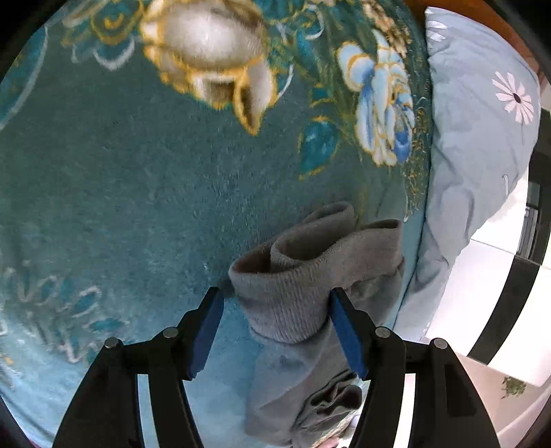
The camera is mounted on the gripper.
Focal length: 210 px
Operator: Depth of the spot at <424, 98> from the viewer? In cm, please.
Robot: 27 centimetres.
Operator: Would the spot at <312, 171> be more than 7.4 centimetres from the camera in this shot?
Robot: Yes.
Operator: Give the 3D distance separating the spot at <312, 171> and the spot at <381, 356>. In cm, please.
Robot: 13 centimetres.
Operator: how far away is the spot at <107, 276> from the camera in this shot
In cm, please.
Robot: 8 centimetres.
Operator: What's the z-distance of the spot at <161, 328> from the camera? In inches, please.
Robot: 4 inches.
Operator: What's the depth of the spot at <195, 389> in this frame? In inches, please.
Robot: 5 inches.
